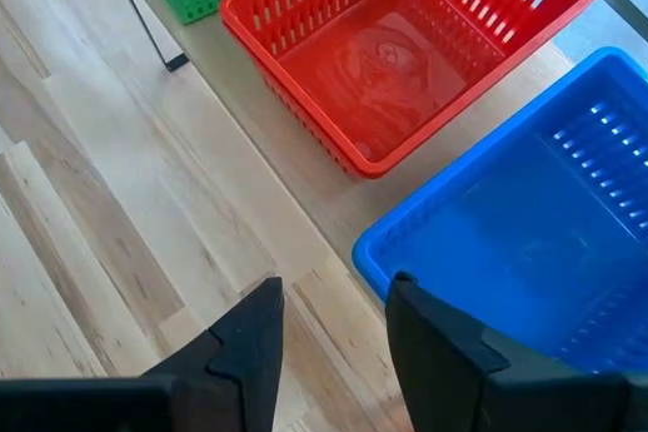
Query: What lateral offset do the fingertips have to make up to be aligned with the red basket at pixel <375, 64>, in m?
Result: 0.04 m right, approximately.
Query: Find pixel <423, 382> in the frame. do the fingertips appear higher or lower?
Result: In the frame, the fingertips appear higher than pixel <423, 382>.
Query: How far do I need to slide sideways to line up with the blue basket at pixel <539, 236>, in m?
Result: From here, 0.12 m right.
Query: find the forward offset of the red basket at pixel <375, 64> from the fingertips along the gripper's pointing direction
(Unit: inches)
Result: 7 in or so.
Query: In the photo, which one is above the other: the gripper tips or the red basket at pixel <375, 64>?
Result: The red basket at pixel <375, 64> appears above the gripper tips in the photo.
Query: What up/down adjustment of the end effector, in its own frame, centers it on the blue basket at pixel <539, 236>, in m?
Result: It's 0.03 m down.
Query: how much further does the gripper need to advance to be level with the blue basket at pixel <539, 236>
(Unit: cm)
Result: Approximately 11 cm.
